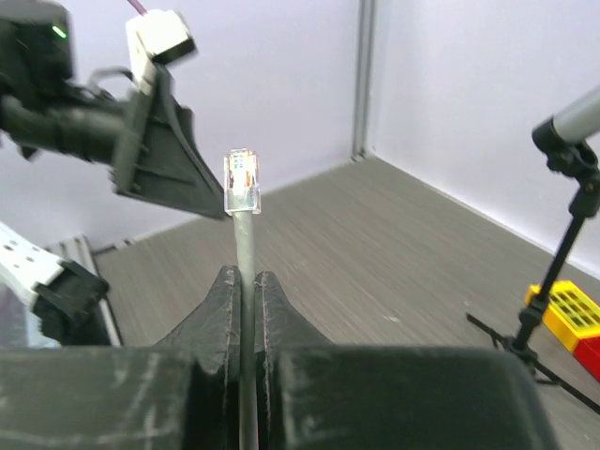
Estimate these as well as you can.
Give me the depth of the spot at (592, 166).
Answer: It's roughly 36.2 centimeters from the lens.
For this image, determine the depth of the spot at (538, 83).
Answer: Maybe 70.1 centimeters.
Along the viewing direction, how far away is the spot at (298, 194)?
Answer: I'd estimate 92.0 centimeters.
whether the spot at (292, 156) is farther from the viewer than the spot at (464, 72)
Answer: yes
How far away does the spot at (553, 235) sit from the point where this was shot?
Answer: About 76.3 centimeters from the camera.
